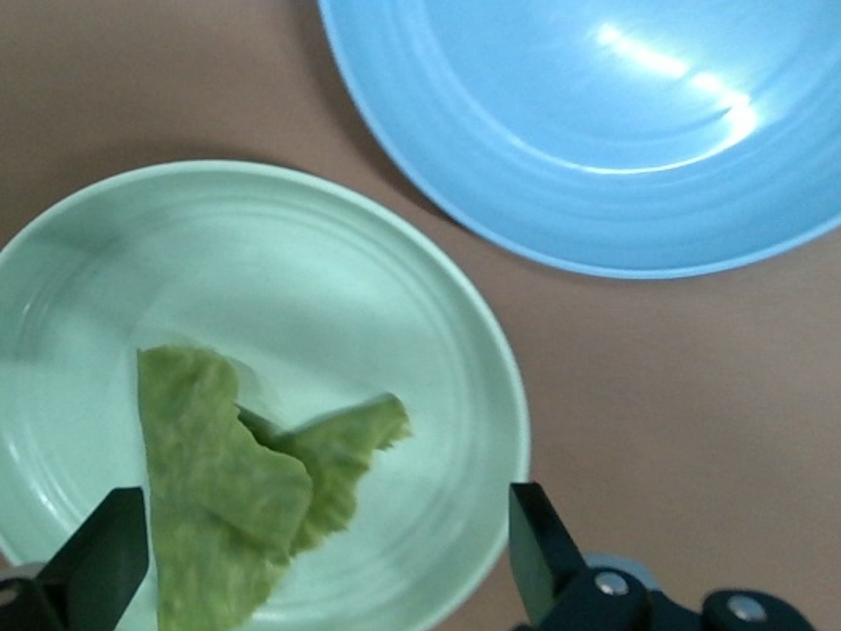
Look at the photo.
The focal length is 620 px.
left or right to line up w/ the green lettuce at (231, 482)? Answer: Going by the photo, left.
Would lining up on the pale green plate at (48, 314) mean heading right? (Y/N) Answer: N
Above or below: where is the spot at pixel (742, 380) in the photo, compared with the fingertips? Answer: In the photo, the spot at pixel (742, 380) is above the fingertips.
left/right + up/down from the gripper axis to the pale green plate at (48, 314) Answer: Move 10.1 centimetres to the left and 3.8 centimetres up.
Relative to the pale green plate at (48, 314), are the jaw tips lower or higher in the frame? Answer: In the frame, the jaw tips appear lower than the pale green plate at (48, 314).
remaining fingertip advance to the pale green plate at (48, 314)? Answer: 5.6 centimetres from the fingertips.
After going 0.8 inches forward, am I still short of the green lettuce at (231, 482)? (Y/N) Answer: Y
